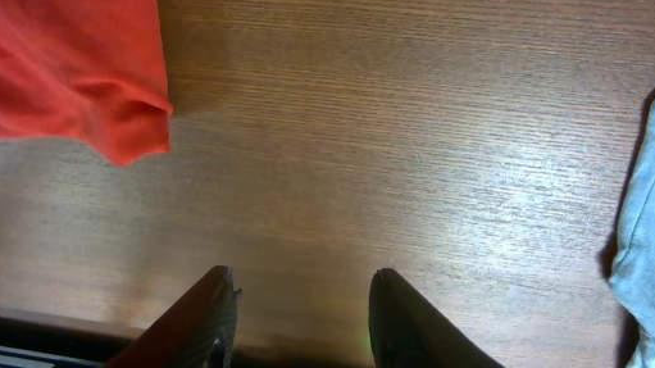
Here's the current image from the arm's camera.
camera depth of the red garment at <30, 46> (cm) ... 22.5
lateral and vertical end effector move to the red garment (cm; positive means right and up) ... -14.9, +2.2
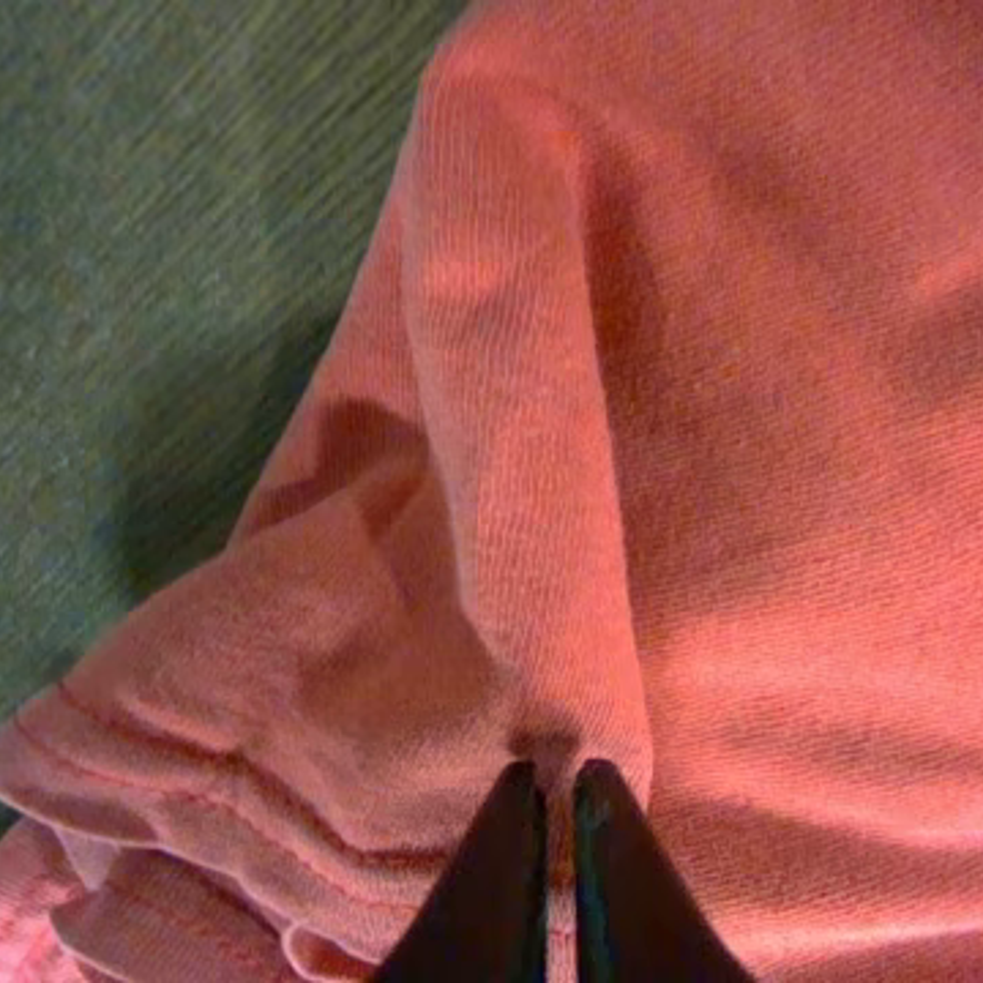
camera depth of the cloth at <847, 487> (cm) ... 9.8
lateral and vertical end effector move to the cloth at <847, 487> (cm; count right and up as positive) ... +3.2, +3.0
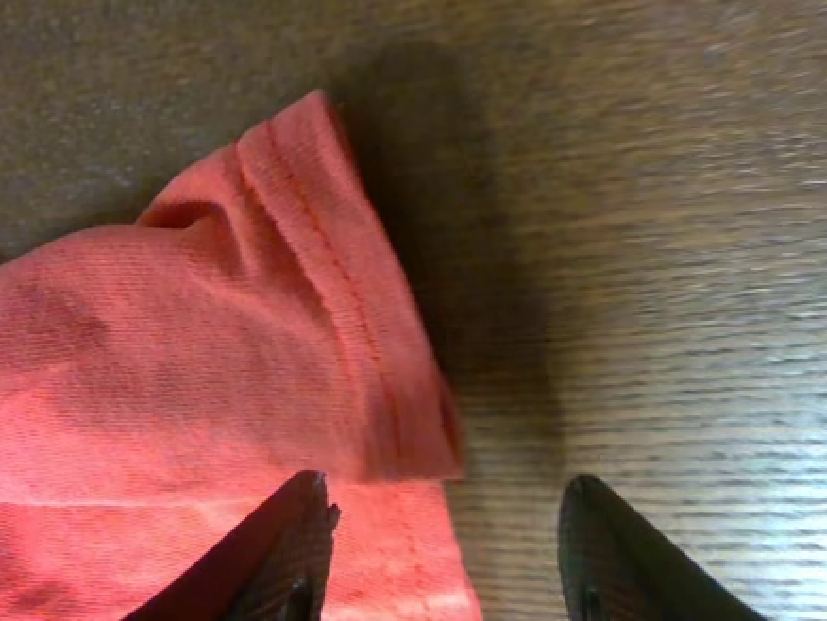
camera depth of the cloth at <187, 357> (cm) ... 10.9
lateral and vertical end effector move to the cloth (cm; count right and up as positive) ... -4.6, +1.3
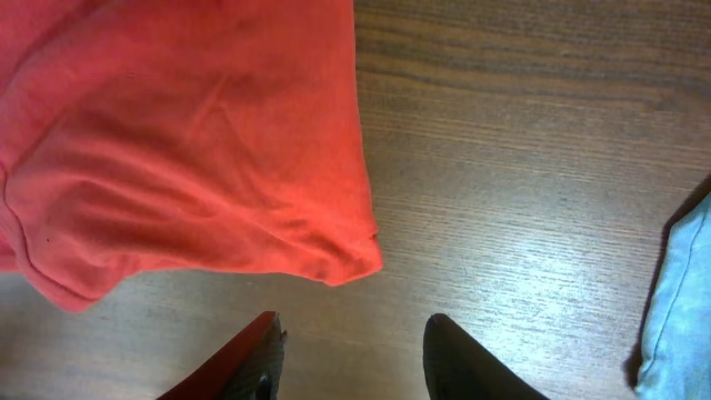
camera depth of the red garment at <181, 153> (cm) ... 21.6
lateral and vertical end effector move to the cloth at <674, 371> (cm; positive means right and up) ... +19.8, -11.7
